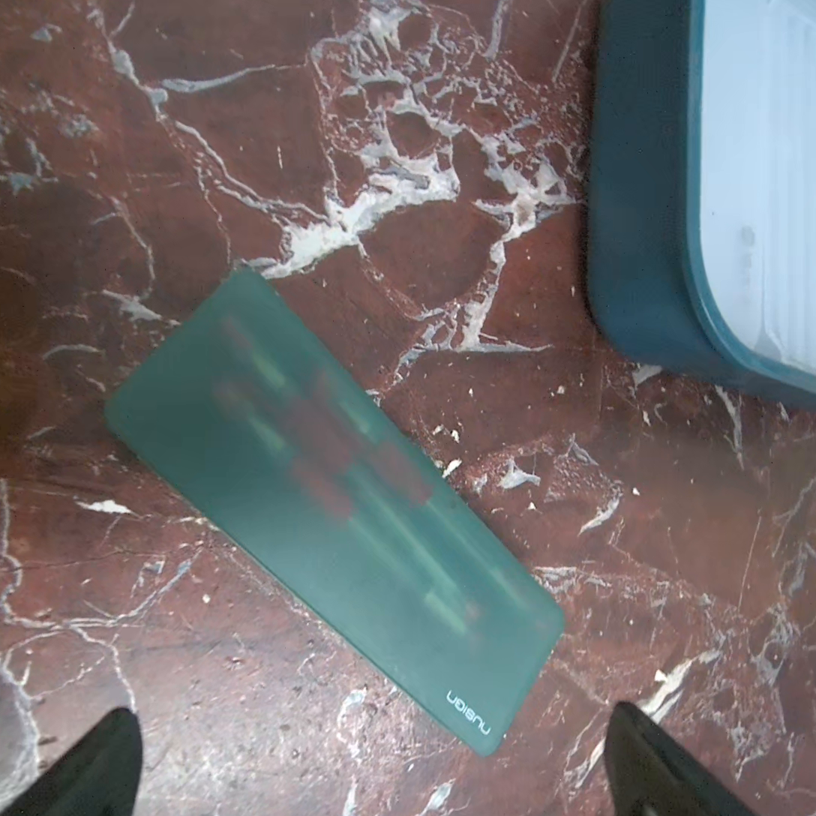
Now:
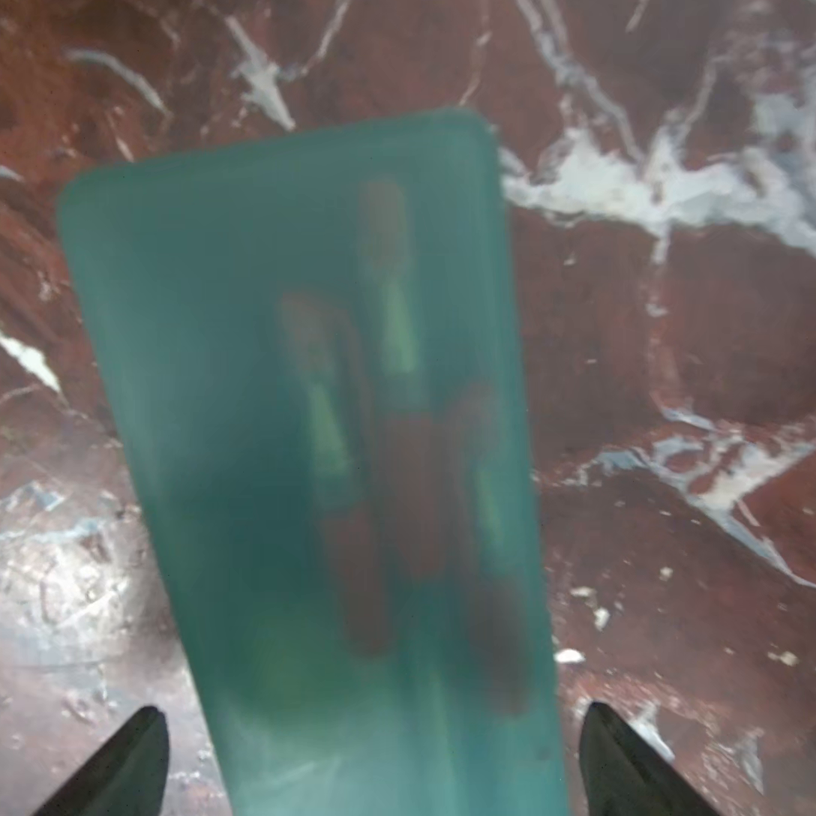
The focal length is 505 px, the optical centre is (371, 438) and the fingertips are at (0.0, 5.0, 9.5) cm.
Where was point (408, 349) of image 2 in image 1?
[277, 375]
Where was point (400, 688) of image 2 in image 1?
[371, 522]
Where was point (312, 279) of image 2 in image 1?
[220, 375]
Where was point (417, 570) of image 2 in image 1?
[342, 465]
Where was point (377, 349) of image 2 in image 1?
[265, 384]
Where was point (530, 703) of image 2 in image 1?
[433, 487]
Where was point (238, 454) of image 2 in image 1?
[235, 469]
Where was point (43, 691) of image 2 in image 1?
[214, 662]
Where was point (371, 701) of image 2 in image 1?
[362, 536]
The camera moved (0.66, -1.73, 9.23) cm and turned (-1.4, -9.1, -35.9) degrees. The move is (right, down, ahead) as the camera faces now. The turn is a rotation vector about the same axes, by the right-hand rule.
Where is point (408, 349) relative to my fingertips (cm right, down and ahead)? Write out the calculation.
Same point in image 1: (277, 375)
Lens distortion: small
Corrected for the turn = (277, 375) rotated by (1.4, 9.1, 35.9) degrees = (411, 345)
Shift in y = 345 - 349 = -4 px, too small to triangulate
Depth by eye: about 8.9 cm
Right of the camera = (x - centre x) * depth / focal length = (408 - 371) * 8.9 / 505 = 0.7 cm
Down from the camera = (y - centre y) * depth / focal length = (349 - 438) * 8.9 / 505 = -1.6 cm
From the fingertips = (right, down, depth) - fingertips = (0.7, -1.6, 8.9) - (0.0, 5.0, 9.5) = (0.7, -6.6, -0.6) cm
Would the fingertips close on that exact spot? no
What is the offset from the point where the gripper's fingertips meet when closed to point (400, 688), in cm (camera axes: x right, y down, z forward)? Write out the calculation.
Same point in image 1: (371, 522)
Lens distortion: small
Corrected for the turn = (371, 522) rotated by (1.4, 9.1, 35.9) degrees = (401, 519)
Shift in y = 519 - 688 = -169 px
Pixels from centre = 519 - 438 = 81 px
Depth = (focal length * move down - pixels from centre * move ahead) / shift = (505 * (-1.73) - 81 * 9.23) / (-169) = (-873.65 - 747.63) / (-169) = -1621.28 / (-169) = 9.6 cm
Right of the camera: about 0.5 cm
Down from the camera: about 4.5 cm
From the fingertips = (right, down, depth) - fingertips = (0.5, 4.5, 9.6) - (0.0, 5.0, 9.5) = (0.5, -0.5, 0.1) cm
Would the fingertips close on that exact spot? yes
